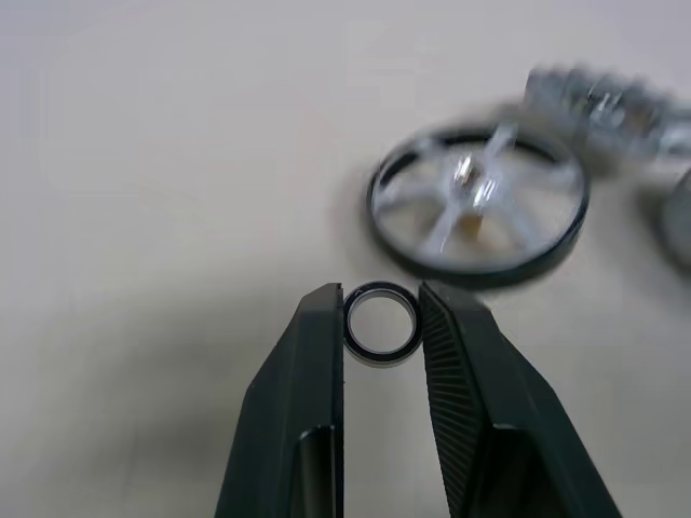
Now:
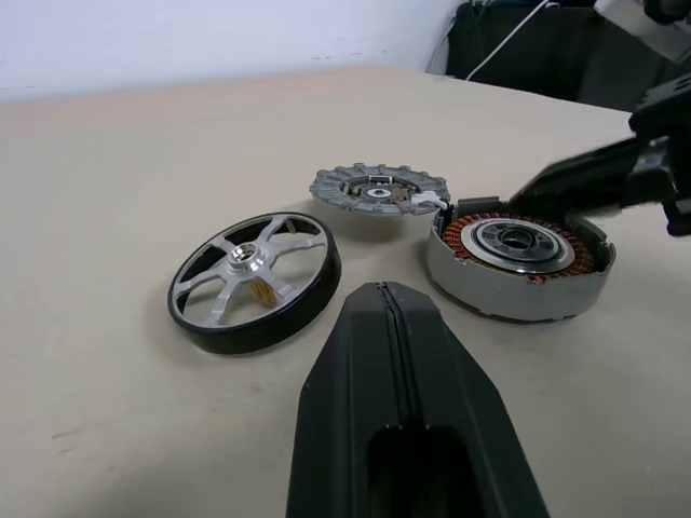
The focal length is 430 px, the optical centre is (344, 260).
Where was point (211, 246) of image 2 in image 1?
[415, 146]
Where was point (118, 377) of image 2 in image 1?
[318, 289]
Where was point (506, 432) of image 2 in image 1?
on the gripper
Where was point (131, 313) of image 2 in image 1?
[320, 212]
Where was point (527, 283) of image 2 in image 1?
out of view
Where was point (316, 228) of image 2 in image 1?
[557, 155]
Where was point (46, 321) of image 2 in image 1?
[233, 203]
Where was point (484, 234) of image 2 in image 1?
out of view
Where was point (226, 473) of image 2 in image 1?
hidden
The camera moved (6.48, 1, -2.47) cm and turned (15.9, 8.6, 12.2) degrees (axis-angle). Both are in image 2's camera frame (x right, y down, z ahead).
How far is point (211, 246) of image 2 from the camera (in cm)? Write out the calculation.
Match in image 1: (415, 146)
Lens distortion: small
Corrected for the turn = (415, 146) rotated by (-15.9, -8.6, -12.2) degrees = (336, 263)
Parallax in x = 336 - 211 = 125 px
Pixels from centre = 336 - 344 = -8 px
Depth = (focal length * move right - pixels from centre * move ahead) / parallax = (430 * 6.48 - (-8) * (-2.47)) / 125 = (2786.4 - 19.76) / 125 = 2766.64 / 125 = 22.1 cm
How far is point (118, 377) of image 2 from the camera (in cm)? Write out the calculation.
Match in image 1: (318, 289)
Lens distortion: small
Corrected for the turn = (318, 289) rotated by (-15.9, -8.6, -12.2) degrees = (269, 428)
Parallax in x = 269 - 118 = 151 px
Pixels from centre = 269 - 344 = -75 px
Depth = (focal length * move right - pixels from centre * move ahead) / parallax = (430 * 6.48 - (-75) * (-2.47)) / 151 = (2786.4 - 185.25) / 151 = 2601.15 / 151 = 17.2 cm
